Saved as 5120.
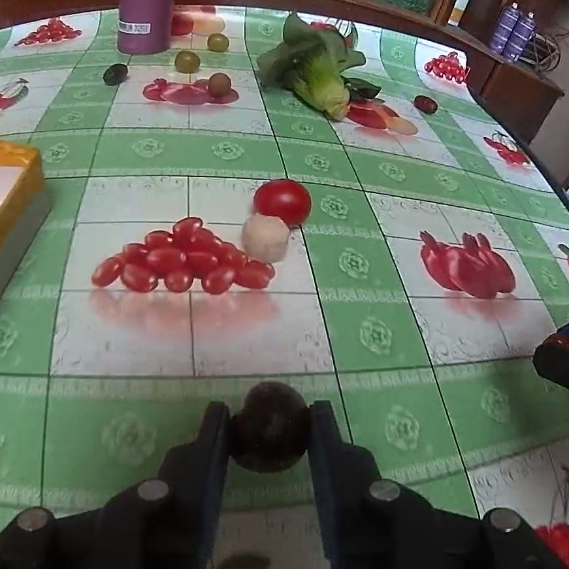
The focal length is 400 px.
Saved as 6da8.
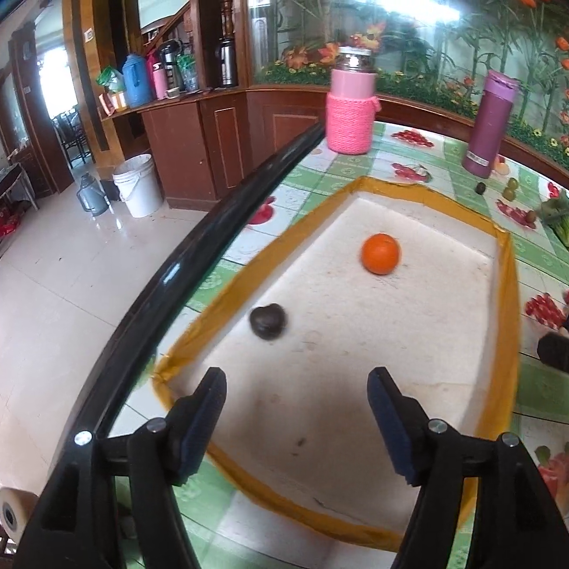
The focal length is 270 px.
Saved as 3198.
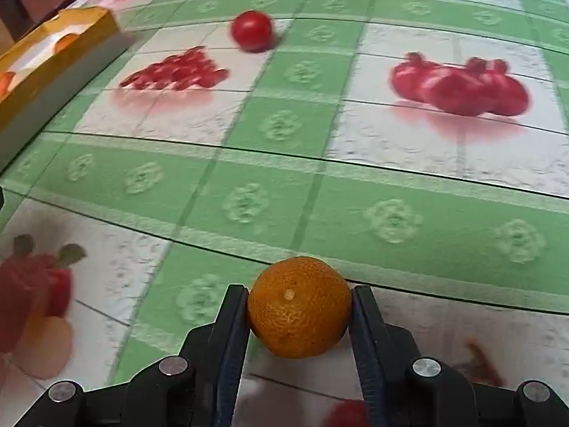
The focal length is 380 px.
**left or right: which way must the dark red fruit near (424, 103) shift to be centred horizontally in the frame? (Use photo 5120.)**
left

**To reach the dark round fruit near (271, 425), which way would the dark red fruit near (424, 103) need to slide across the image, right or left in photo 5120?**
left

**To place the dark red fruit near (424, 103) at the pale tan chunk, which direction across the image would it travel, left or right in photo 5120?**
left

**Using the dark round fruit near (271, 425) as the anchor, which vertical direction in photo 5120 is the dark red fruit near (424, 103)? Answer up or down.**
up

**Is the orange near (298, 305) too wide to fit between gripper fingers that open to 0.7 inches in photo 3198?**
yes

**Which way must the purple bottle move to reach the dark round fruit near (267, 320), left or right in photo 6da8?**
left

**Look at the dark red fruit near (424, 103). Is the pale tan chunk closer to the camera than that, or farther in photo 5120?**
closer

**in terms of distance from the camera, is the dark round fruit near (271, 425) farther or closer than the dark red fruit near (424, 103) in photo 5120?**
closer

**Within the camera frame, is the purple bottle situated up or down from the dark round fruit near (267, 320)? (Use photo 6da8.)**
up

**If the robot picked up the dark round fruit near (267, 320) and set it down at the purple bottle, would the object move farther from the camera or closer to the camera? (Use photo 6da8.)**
farther

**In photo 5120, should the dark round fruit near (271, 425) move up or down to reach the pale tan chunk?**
up

